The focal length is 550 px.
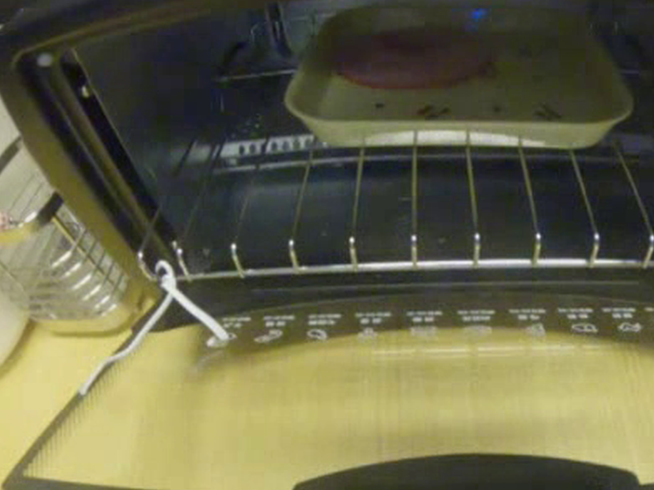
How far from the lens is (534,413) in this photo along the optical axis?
0.658 feet

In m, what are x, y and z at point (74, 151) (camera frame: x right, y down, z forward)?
(-0.097, -0.044, 0.186)

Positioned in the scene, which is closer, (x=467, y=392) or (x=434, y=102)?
(x=467, y=392)

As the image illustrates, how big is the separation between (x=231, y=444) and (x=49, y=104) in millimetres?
175

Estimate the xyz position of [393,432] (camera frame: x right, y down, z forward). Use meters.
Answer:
(0.026, 0.088, 0.209)

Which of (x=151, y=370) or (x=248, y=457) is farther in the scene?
(x=151, y=370)

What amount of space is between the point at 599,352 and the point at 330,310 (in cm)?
12.7

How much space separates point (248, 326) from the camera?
9.91 inches

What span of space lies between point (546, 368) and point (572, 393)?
1.8cm

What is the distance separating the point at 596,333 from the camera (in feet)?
0.721

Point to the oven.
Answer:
(470, 142)

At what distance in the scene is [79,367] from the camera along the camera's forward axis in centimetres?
28.0

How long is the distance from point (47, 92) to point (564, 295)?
0.778ft

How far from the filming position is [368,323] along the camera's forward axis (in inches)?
9.63

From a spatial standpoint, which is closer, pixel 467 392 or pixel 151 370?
pixel 467 392

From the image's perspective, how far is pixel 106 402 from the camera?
0.253 meters

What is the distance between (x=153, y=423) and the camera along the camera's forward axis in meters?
0.236

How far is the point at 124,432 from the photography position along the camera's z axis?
236 millimetres
